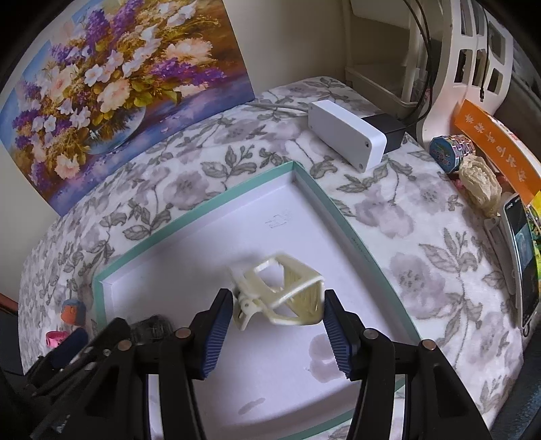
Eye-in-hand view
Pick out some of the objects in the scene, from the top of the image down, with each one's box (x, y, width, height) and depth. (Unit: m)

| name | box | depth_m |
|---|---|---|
| white power adapter | [308, 100, 79, 72] | 0.195 |
| black plastic object | [362, 113, 44, 41] | 0.202 |
| white shallow box | [93, 162, 327, 278] | 0.148 |
| black plastic object | [131, 315, 42, 30] | 0.161 |

